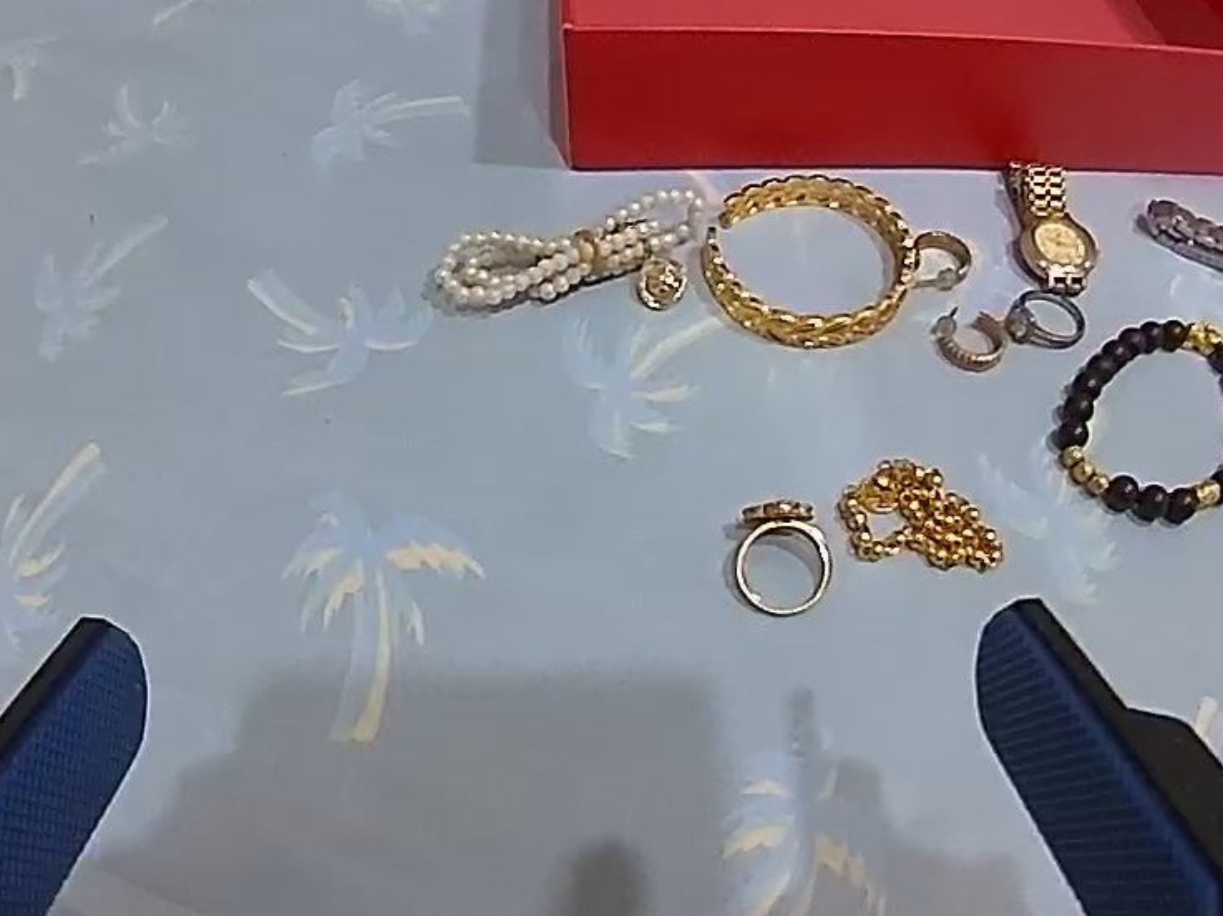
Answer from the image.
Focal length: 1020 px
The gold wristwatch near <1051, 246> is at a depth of 10.3 inches.
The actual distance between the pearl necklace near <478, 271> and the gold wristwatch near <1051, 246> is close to 6.2 inches.
